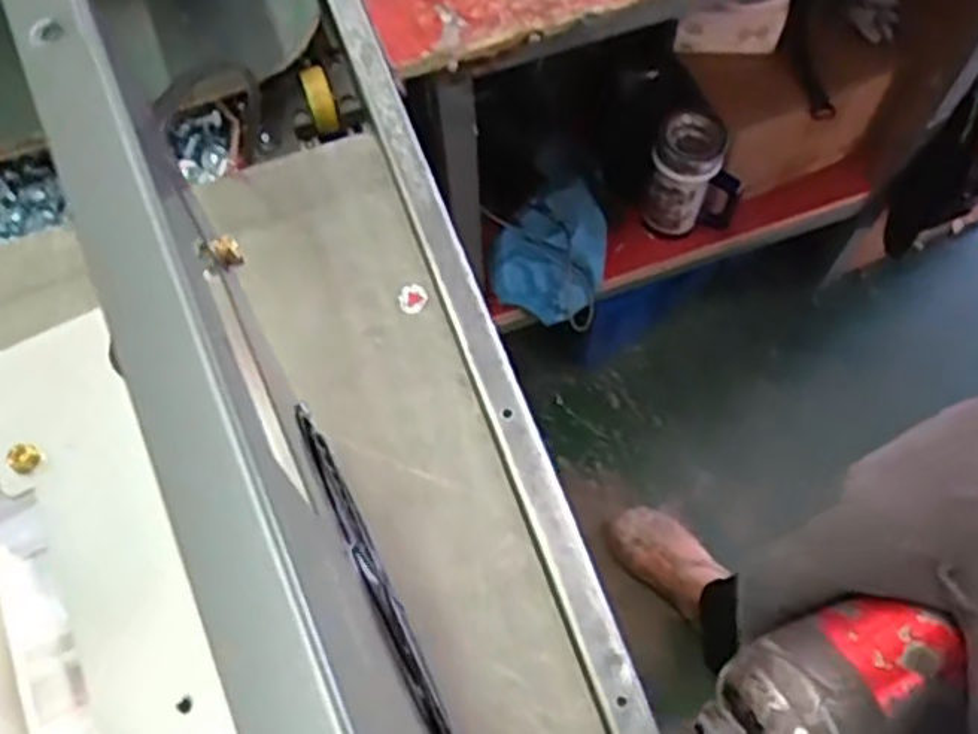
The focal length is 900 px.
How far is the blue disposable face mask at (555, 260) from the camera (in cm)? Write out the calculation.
Edges: (550, 186), (550, 326)
True span ≈ 17.3 cm
Span in the image = 326 − 186 = 140 px
Distance from the camera = focal length × true span / span in the image = 900 × 17.3 / 140 = 111.2 cm
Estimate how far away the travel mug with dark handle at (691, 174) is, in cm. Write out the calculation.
Edges: (700, 112), (665, 237)
True span ≈ 16.1 cm
Span in the image = √((700 − 665)² + (237 − 112)²) = 130 px
Distance from the camera = focal length × true span / span in the image = 900 × 16.1 / 130 = 111.5 cm
